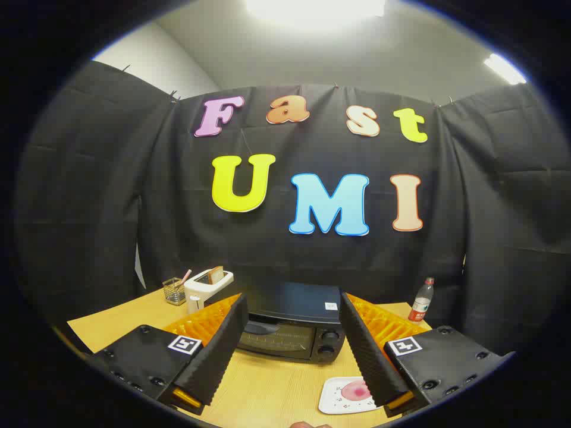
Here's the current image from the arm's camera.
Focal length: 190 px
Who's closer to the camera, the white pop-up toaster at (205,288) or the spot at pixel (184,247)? the white pop-up toaster at (205,288)
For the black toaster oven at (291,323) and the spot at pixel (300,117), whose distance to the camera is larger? the spot at pixel (300,117)
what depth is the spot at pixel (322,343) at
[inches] 12.2 in
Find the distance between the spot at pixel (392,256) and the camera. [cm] 74.5 cm
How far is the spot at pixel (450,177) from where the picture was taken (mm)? 699 mm
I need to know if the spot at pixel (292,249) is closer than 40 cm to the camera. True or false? false
